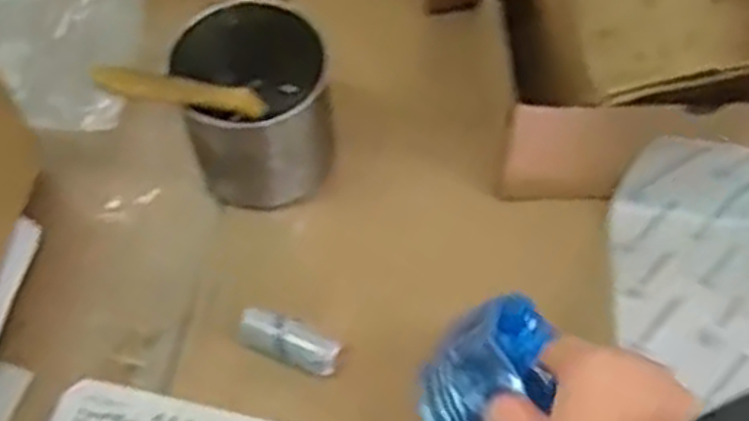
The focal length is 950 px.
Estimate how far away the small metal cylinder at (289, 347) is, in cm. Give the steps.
Endpoints: (239, 320), (338, 362)
Actual size: about 6.0 cm
Size in pixels = sqrt((338 - 239)^2 + (362 - 320)^2) = 108 px
Distance = focal length * actual size / size in pixels = 950 * 6.0 / 108 = 52.8 cm
